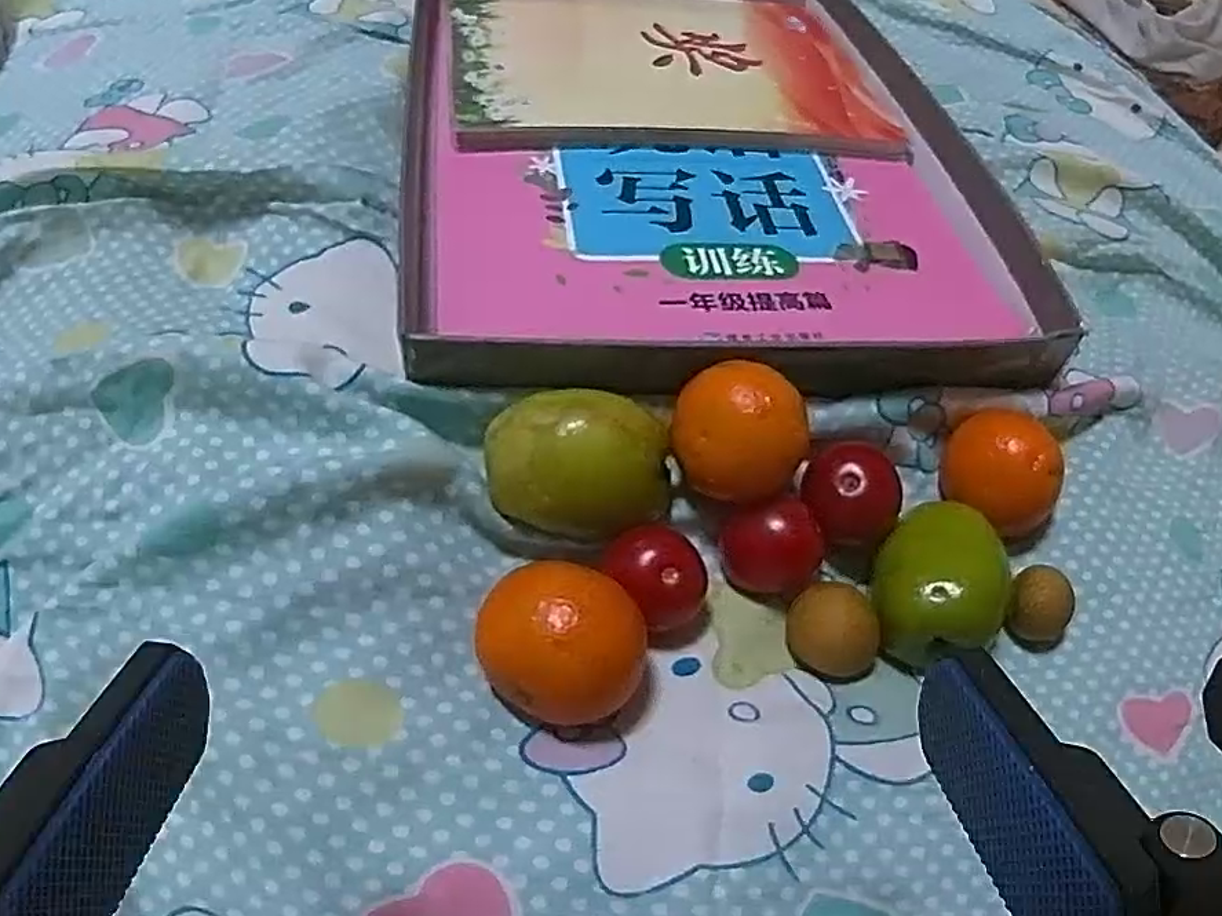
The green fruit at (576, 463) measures 5 cm across.
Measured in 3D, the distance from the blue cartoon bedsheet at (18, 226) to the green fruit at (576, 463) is 23 cm.
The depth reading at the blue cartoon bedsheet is 26 cm.
